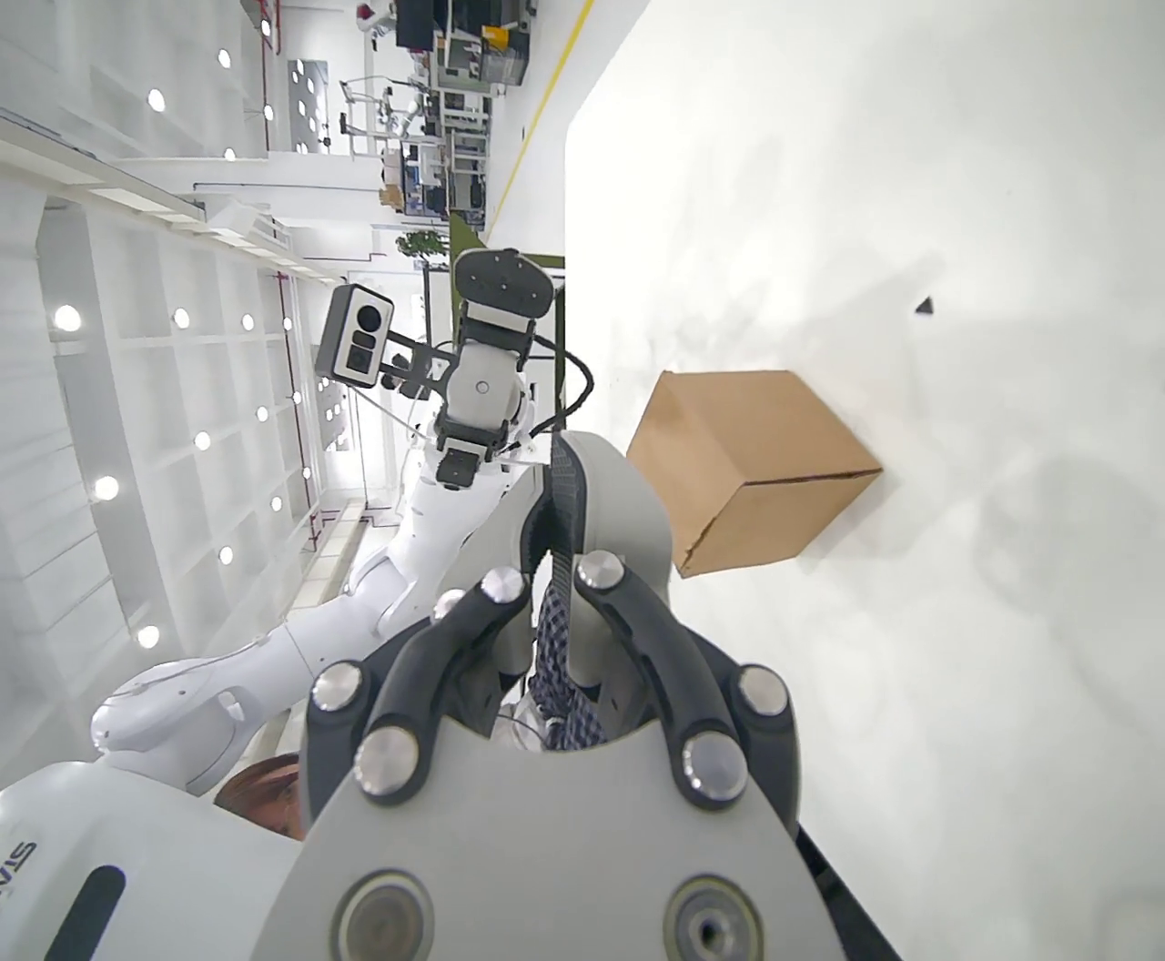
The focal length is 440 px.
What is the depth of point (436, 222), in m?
4.724
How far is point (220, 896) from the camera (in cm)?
24.9
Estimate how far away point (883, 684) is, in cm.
20.4
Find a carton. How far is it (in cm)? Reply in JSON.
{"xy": [755, 464], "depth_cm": 18.8}
